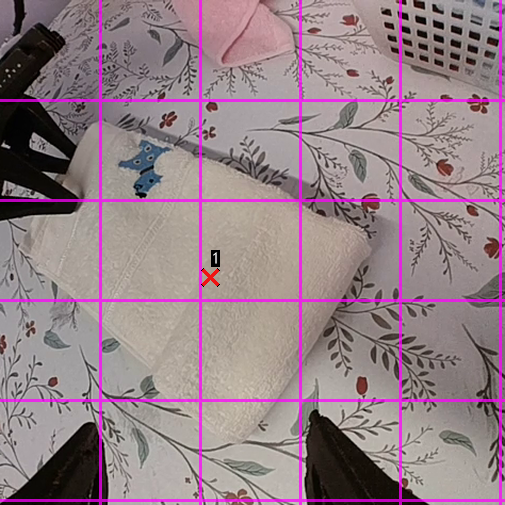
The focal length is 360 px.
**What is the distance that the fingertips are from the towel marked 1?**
4.6 inches

